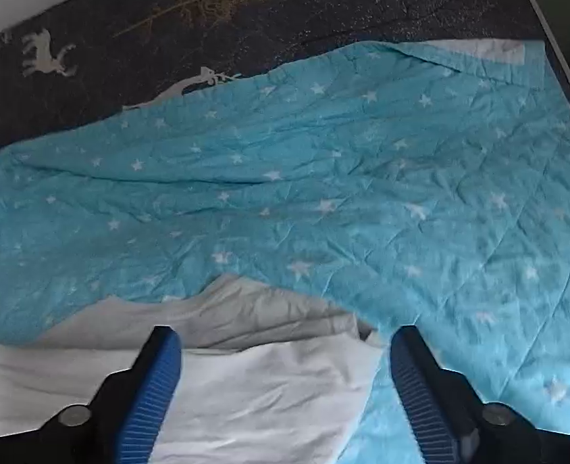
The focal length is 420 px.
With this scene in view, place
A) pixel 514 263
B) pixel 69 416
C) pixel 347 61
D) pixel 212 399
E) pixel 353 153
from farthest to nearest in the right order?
pixel 347 61 > pixel 353 153 > pixel 514 263 > pixel 212 399 > pixel 69 416

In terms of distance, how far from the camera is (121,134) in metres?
0.837

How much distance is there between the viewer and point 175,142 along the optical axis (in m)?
0.775

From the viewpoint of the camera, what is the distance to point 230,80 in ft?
2.694

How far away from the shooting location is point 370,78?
29.38 inches

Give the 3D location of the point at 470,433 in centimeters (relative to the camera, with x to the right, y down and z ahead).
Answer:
(3.6, 3.9, 6.8)

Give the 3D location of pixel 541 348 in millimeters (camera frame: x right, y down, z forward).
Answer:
(245, 111, 333)

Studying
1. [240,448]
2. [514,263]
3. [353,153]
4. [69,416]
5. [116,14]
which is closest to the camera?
[69,416]

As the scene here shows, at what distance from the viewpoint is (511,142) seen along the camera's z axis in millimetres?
601

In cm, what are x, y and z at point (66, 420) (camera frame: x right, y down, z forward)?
(-4.7, 4.0, 7.4)

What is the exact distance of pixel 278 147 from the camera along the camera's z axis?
2.405 ft

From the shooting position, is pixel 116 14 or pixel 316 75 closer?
pixel 316 75

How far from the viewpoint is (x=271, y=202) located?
0.600 metres

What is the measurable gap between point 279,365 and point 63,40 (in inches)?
45.17

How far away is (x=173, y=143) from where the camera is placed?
0.777 metres

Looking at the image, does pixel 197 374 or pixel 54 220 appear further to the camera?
pixel 54 220

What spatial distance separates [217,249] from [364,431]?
29.9 centimetres

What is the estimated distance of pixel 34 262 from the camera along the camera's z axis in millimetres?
726

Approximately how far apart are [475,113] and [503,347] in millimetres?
490

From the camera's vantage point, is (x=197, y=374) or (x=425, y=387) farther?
(x=197, y=374)

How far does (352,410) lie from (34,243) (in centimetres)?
80.1

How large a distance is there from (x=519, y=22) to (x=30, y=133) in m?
1.295

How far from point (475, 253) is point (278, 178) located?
34.5 centimetres
